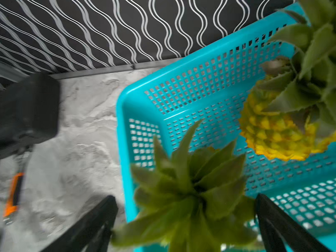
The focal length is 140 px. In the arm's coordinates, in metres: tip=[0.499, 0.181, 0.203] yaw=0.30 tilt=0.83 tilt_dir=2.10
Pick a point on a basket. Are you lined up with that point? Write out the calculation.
Basket: at (188, 98)
Spot straight below the gripper: (212, 186)
Offset right in the picture: about -0.039 m
Offset up in the picture: about 0.162 m
Picture right, in the arm's axes = (cos(yaw), sin(yaw)) = (cos(0.30), sin(0.30)) = (0.955, 0.296)
Picture up, in the arm's axes = (-sin(yaw), cos(yaw)) = (-0.296, 0.955)
Move = offset right * picture right + offset up * picture up = -0.039 * (0.955, 0.296) + 0.162 * (-0.296, 0.955) = (-0.085, 0.143) m
New position = tip + move = (0.499, 0.181) + (-0.085, 0.143) = (0.414, 0.324) m
Distance to move = sqrt((-0.085)^2 + 0.143^2) = 0.166 m
Lined up (within 0.02 m)? 0.166 >= 0.02, so no
